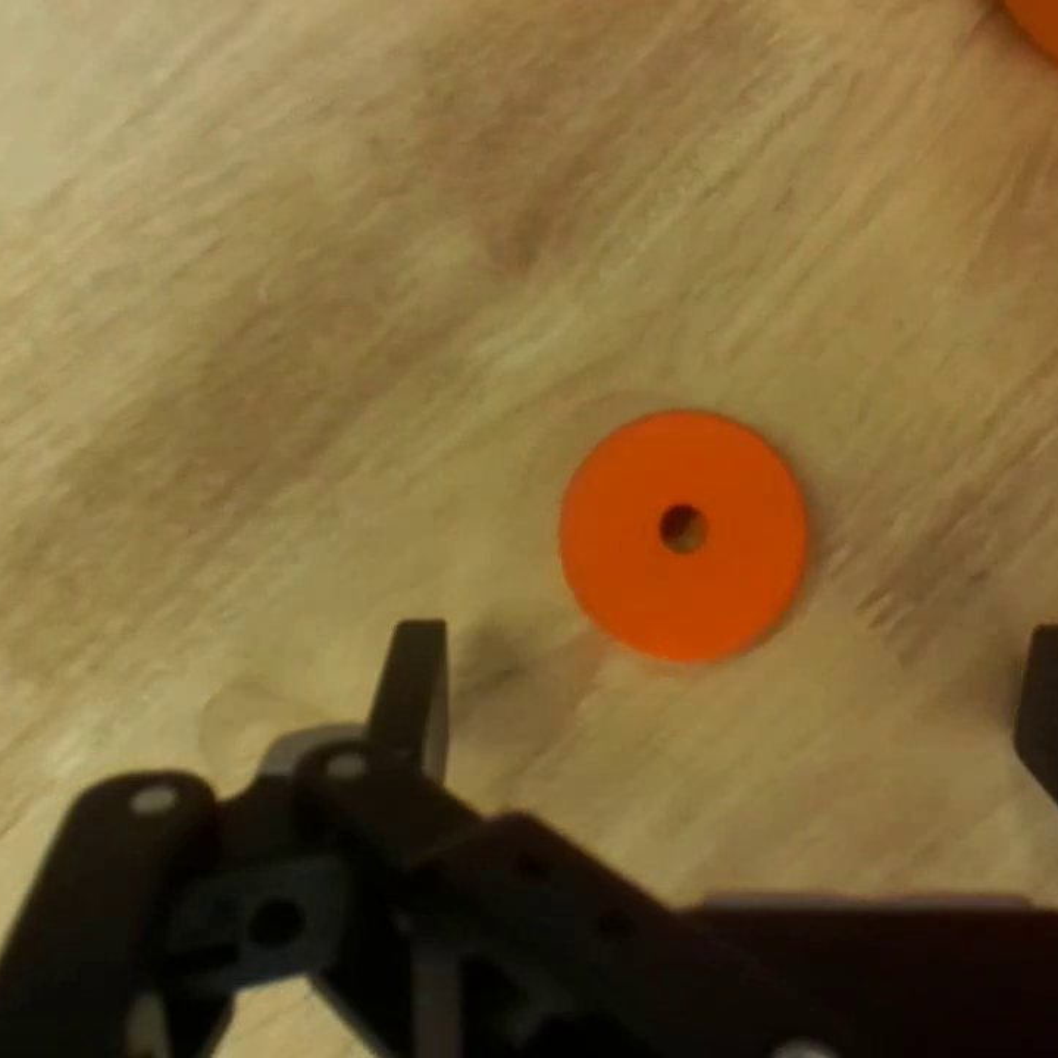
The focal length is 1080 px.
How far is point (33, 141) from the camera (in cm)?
17.4
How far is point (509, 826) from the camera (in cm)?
9.7
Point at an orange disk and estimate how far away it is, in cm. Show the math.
Position in the image: (681, 509)
Opposite edges: (683, 412), (683, 660)
Span in the image = 660 - 412 = 248 px
Real span ≈ 3.6 cm
Depth = focal length × real span / span in the image = 1080 × 3.6 / 248 = 15.7 cm
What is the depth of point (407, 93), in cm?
17.1
